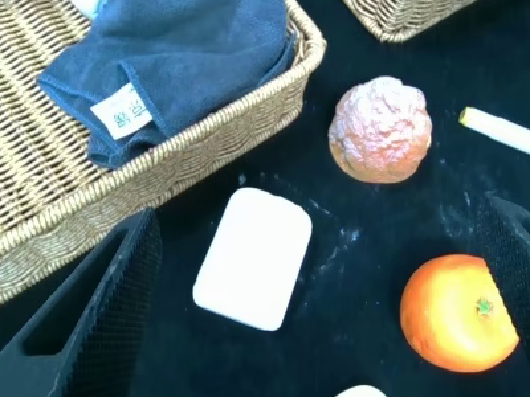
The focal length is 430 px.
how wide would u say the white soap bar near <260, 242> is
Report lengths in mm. approx. 57 mm
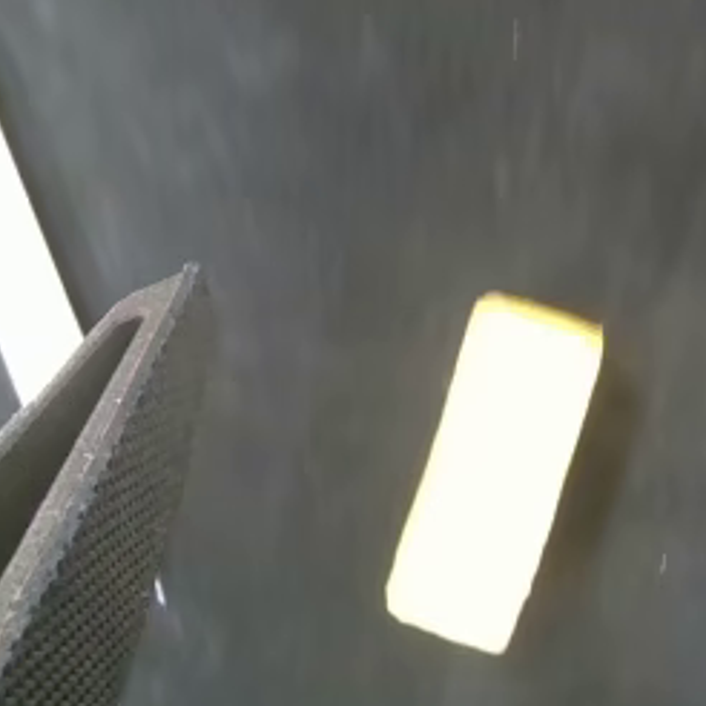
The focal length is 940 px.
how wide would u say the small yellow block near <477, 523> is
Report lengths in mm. approx. 26 mm
